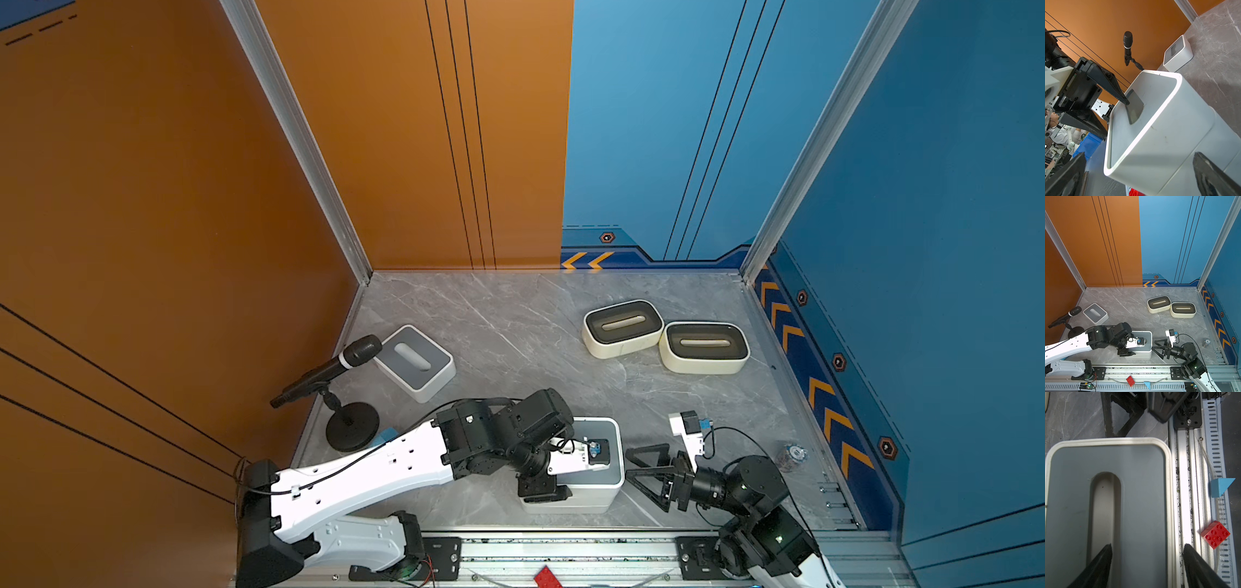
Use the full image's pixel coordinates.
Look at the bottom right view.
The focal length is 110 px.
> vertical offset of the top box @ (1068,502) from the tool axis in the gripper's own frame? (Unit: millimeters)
32 millimetres up.
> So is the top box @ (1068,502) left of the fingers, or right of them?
Left.
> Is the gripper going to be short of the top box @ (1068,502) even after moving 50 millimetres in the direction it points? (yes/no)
No.
